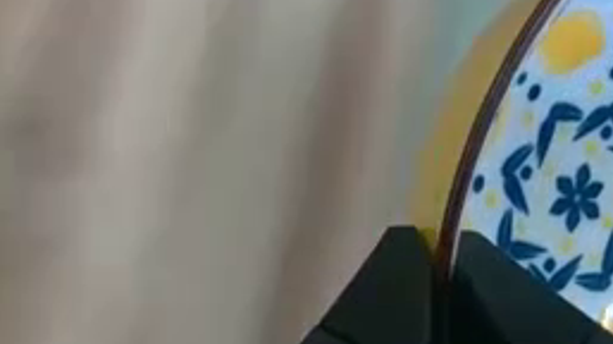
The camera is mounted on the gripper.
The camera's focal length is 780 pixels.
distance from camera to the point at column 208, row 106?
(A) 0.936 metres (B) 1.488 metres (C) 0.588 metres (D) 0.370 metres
(D)
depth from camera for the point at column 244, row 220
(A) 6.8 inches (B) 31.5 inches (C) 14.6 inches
(C)
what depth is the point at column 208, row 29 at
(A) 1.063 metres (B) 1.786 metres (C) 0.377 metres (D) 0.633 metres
(C)
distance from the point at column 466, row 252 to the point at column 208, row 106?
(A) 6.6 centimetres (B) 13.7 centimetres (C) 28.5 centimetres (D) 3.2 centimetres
(C)
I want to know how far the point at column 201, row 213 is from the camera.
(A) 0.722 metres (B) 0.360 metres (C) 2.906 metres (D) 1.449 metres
(B)
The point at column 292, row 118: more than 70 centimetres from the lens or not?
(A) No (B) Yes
(A)
